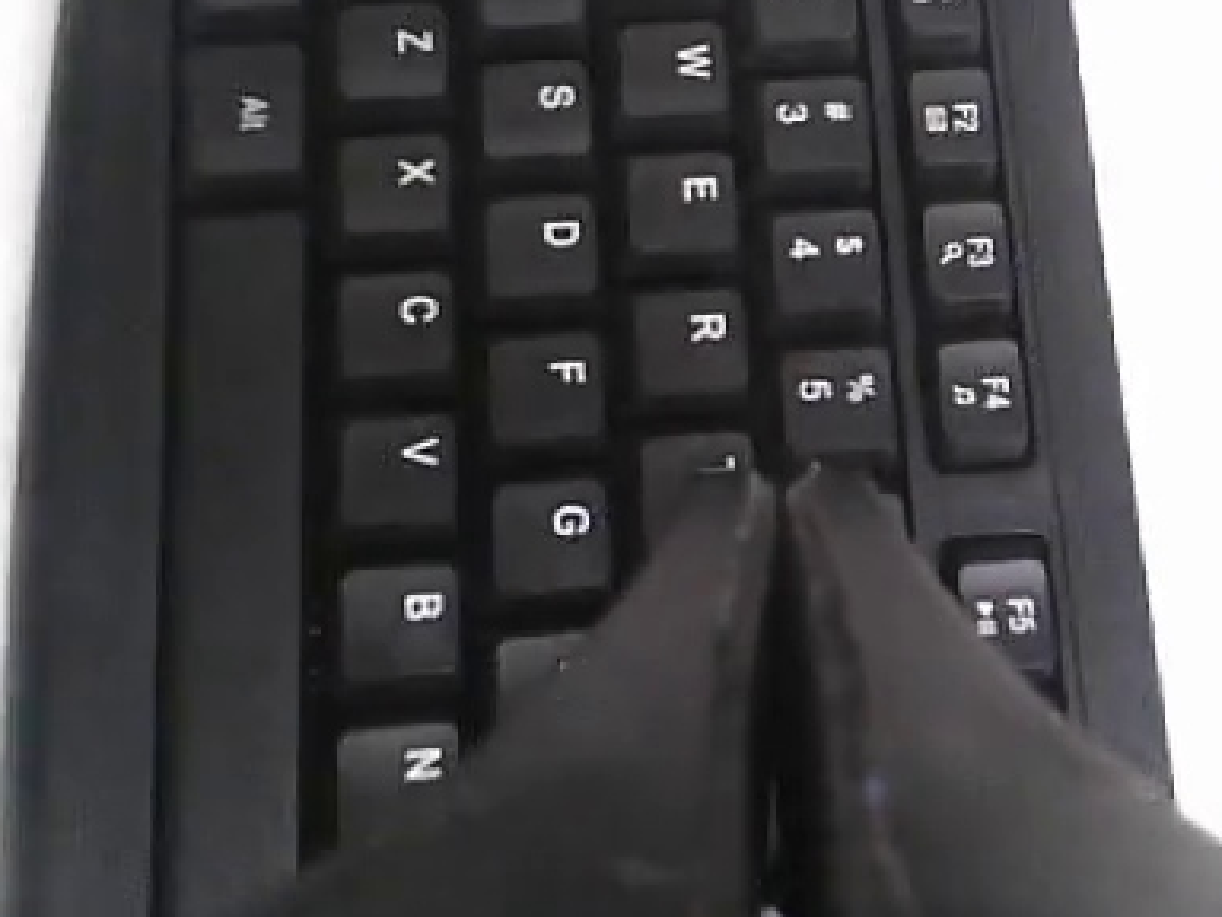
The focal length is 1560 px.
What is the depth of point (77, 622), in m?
0.196
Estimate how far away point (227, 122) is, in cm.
20.9
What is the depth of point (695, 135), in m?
0.214
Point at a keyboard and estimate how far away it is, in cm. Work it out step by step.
Position in the image: (564, 122)
Endpoints: (27, 391), (1101, 254)
Size in pixels = √((1101 - 27)² + (391 - 254)²) = 1083 px
Actual size ≈ 14.2 cm
Distance from the camera = focal length · actual size / size in pixels = 1560 · 14.2 / 1083 = 20.5 cm
